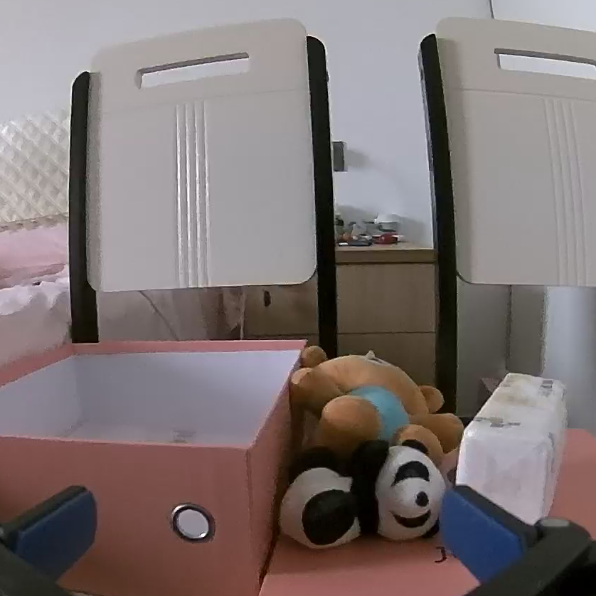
The panda plush @ (387, 491) length, in centimetres? Roughly is fine. Digits only.
=> 10
Before I do anything, I need to know how wide the panda plush @ (387, 491) is. I need it in centimetres. Roughly is fine. Digits only.
=> 6
Now find how far the orange bear plush @ (395, 407) is from the panda plush @ (387, 491). I need it in centimetres. Roughly is fine. Digits only.
=> 11
Which sits further from the lens, the pink box @ (161, 427) or the wooden nightstand @ (387, 285)?
=> wooden nightstand
From this vantage point, how far off is the white tissue pack @ (509, 459), in centimetres? Roughly is fine. Digits only.
=> 27
